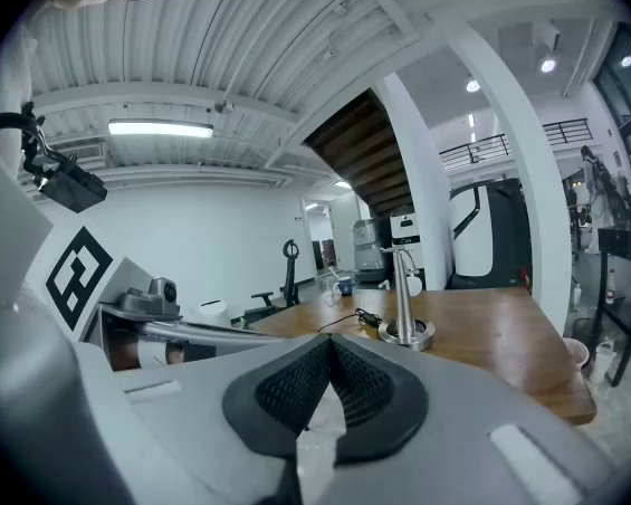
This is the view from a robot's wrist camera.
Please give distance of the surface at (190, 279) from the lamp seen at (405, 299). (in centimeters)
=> Roughly 296 centimeters
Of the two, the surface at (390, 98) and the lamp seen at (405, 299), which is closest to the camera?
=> The lamp seen at (405, 299)
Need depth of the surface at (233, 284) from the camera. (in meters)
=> Roughly 2.78 meters
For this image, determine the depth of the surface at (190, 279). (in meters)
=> Roughly 2.35 meters
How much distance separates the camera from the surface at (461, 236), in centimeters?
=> Roughly 115 centimeters
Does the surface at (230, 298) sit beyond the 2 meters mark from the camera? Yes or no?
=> Yes
